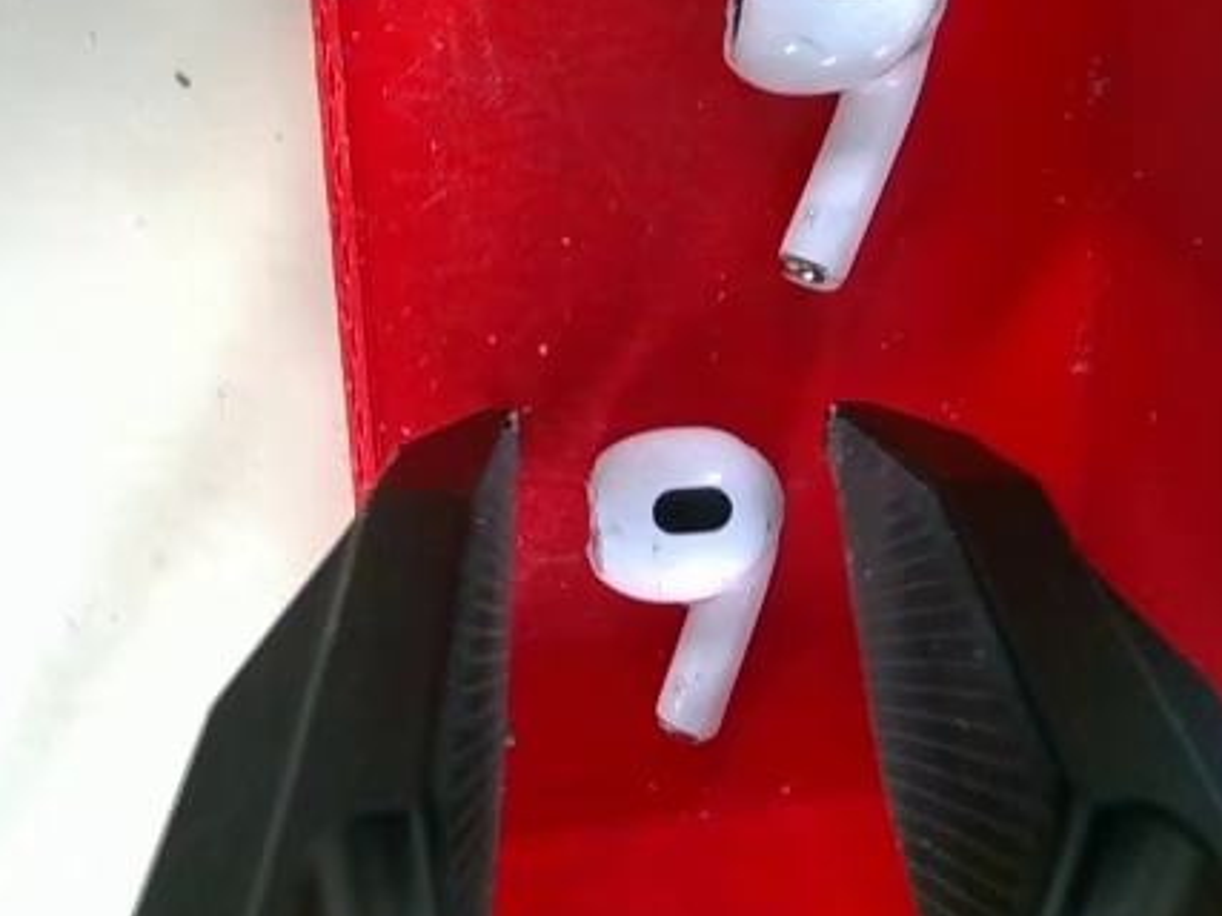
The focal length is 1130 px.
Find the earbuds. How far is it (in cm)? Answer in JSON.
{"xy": [682, 516], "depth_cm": 11.0}
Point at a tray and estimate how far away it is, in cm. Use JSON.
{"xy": [519, 93], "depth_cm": 11.3}
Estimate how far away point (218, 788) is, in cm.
6.2
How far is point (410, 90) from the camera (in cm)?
11.1
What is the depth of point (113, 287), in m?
0.115
